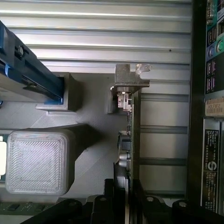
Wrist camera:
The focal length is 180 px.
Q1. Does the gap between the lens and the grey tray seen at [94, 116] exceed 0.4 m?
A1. no

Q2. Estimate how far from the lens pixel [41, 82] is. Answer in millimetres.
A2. 131 mm

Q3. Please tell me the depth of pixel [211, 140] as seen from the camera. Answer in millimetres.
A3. 208 mm

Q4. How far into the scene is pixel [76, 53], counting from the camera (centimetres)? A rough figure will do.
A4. 23 cm

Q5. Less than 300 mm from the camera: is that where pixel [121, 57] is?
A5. yes

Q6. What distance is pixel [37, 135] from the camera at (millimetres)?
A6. 80 mm

